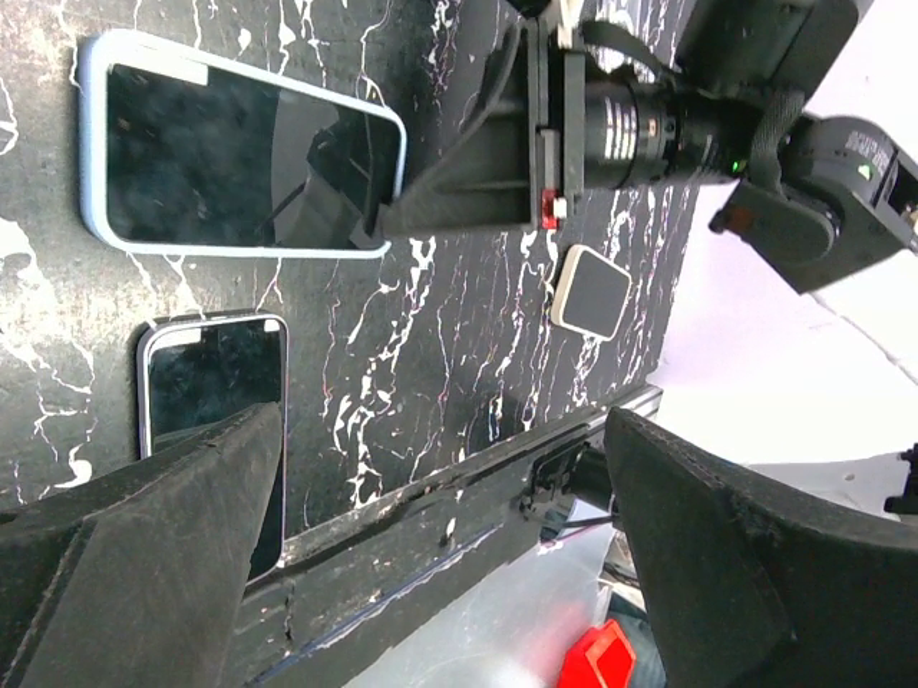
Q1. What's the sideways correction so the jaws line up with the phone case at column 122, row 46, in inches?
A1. left 4.4

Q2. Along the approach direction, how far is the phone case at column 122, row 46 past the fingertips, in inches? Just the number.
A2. 4.8

